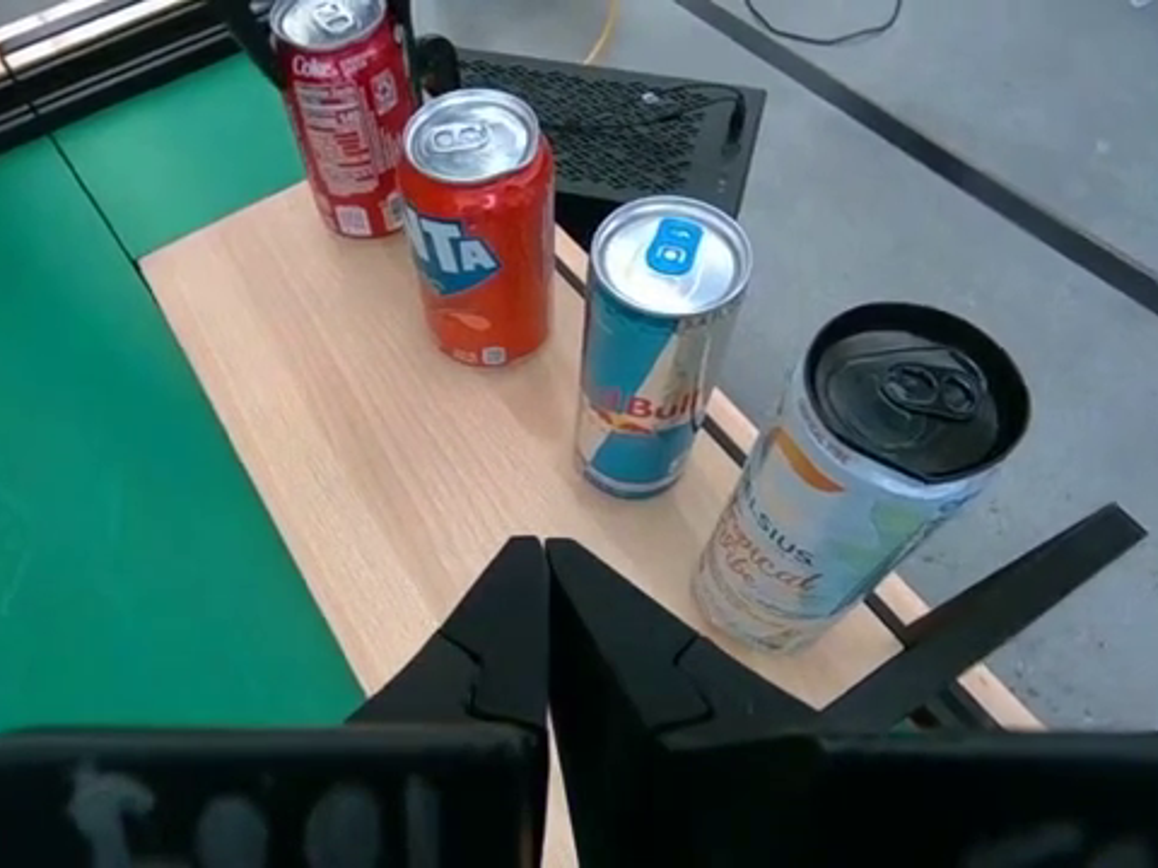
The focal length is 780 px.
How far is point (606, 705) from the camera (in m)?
0.071
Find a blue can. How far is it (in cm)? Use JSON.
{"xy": [671, 244], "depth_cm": 25.8}
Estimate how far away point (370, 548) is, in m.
0.352
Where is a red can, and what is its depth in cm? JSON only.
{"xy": [474, 177], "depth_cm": 30.4}
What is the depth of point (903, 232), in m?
1.564
